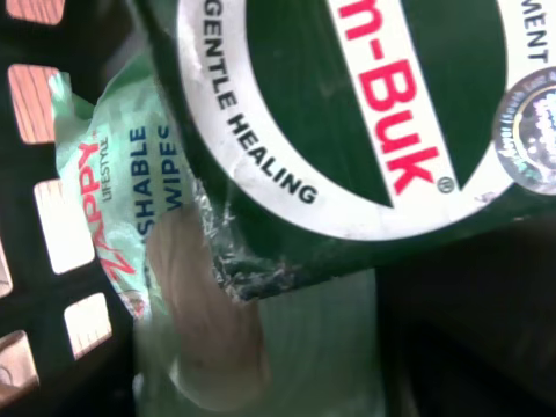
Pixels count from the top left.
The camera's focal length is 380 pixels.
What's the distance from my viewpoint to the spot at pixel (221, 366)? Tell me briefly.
Approximately 7.8 cm.
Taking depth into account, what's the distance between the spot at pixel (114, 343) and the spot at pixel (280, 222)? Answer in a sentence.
That's roughly 4.9 cm.
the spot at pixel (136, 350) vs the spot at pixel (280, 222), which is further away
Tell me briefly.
The spot at pixel (136, 350), I'd say.
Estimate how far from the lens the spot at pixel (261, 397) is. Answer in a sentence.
I'd estimate 8.1 cm.
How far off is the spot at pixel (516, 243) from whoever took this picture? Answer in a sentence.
The depth is 8.1 cm.
